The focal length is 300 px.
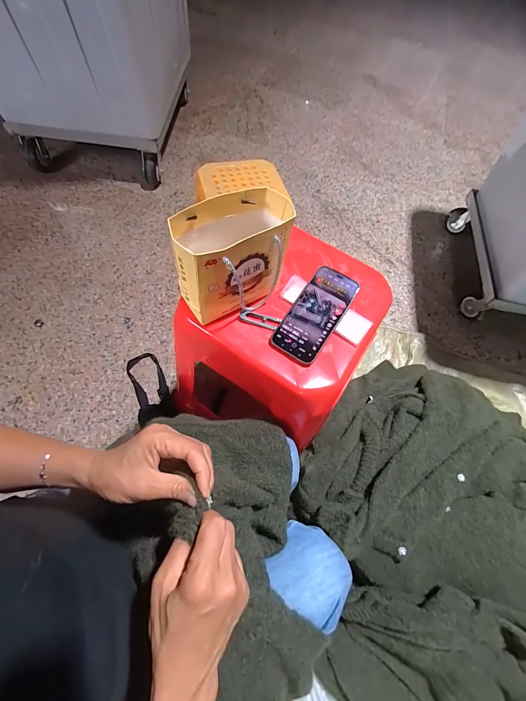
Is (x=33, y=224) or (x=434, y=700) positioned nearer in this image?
(x=434, y=700)

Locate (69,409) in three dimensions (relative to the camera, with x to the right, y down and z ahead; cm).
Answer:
(-54.1, 16.6, 84.9)

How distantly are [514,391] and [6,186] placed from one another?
6.422ft

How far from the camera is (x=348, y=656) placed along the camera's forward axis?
61.0 centimetres

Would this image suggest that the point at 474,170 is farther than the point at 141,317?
Yes

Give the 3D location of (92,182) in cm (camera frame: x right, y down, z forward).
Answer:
(-68.5, -67.5, 122.0)

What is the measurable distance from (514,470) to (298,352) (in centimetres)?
55.7

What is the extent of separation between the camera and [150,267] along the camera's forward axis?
1.100m

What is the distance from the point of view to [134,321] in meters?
1.000

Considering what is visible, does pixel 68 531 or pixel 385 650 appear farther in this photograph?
pixel 385 650

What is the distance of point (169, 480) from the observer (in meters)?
0.297

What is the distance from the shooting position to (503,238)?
96.6 centimetres

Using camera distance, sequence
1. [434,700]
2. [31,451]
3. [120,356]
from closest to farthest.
[31,451] → [434,700] → [120,356]

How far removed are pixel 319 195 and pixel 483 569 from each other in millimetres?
1374

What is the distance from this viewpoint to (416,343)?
1.045m

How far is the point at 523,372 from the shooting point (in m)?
1.032

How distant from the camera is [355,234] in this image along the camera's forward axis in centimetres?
127.8

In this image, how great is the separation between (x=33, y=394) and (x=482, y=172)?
2.098 metres

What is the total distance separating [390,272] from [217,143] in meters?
0.978

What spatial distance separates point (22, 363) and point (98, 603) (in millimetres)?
798

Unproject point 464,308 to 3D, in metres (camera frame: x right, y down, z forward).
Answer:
(0.720, -0.149, 1.085)

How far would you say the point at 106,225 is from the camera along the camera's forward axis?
1.159 metres

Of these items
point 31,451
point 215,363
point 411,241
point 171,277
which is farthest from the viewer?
point 411,241
